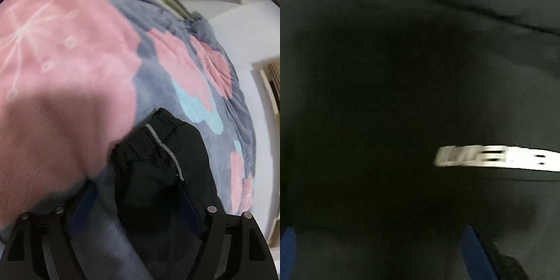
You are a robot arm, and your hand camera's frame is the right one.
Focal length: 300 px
1. Need depth of the black jacket seen at (x=332, y=78) from the camera. Use mm. Leave out the unit.
119
2. Could you estimate how far the point at (x=368, y=197) is from the camera, in mm? Leave out the unit.
123
3. So how far away from us is the point at (x=381, y=81) in this picture, in mm? Leave out the unit.
124
4. Estimate the camera's range to the point at (x=516, y=64). Use mm. Leave out the unit.
136
5. What's the straight distance from the black jacket seen at (x=332, y=78) over to the point at (x=380, y=201), in mm? Leave out the unit.
55
6. Distance of the point at (x=354, y=246) relative to the point at (x=526, y=145), in mm? Leave out the unit.
90
